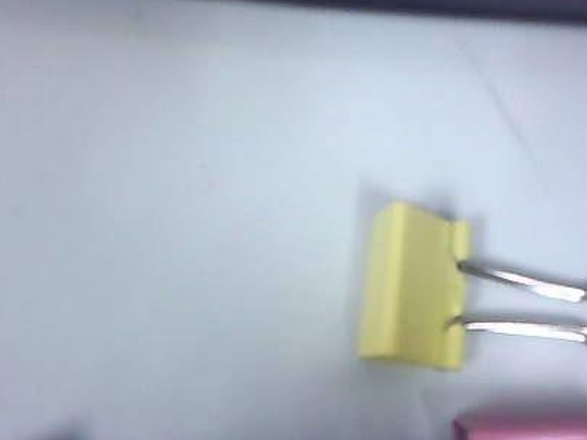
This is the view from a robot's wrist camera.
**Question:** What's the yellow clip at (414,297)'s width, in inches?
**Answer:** approx. 0.6 in

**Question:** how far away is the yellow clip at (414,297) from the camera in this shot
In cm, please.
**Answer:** approx. 9.9 cm

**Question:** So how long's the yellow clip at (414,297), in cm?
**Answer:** approx. 2.4 cm

